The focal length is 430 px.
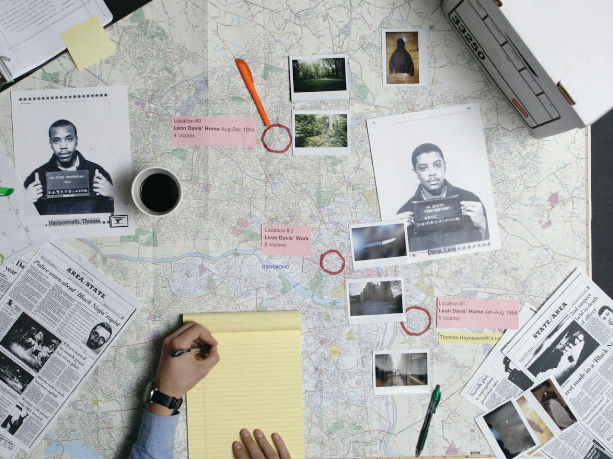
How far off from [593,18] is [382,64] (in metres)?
0.37

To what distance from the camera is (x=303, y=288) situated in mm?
924

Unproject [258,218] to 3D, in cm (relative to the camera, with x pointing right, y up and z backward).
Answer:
(-10, 2, -91)

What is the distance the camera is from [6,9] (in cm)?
85

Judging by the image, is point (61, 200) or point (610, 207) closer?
point (61, 200)

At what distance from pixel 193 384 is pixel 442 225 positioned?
0.62 m

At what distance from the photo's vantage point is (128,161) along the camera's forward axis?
2.88 feet

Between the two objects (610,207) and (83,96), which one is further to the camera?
(610,207)

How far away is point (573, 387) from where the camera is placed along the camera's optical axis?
986mm

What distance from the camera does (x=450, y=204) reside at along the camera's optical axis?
0.95 metres

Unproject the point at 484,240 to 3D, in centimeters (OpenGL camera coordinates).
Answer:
(38, -2, -97)

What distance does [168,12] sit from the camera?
89 centimetres

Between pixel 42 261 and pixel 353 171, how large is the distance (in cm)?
69

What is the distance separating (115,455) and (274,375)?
38 centimetres

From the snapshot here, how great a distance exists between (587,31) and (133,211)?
3.00ft

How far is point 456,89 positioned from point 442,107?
0.05 metres

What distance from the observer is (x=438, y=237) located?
95 cm

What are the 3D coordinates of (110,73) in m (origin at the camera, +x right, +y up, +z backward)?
(-0.41, 0.33, -0.88)

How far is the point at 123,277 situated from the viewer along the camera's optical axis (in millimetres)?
882

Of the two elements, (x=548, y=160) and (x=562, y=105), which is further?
(x=548, y=160)

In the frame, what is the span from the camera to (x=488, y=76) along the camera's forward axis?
0.96 metres
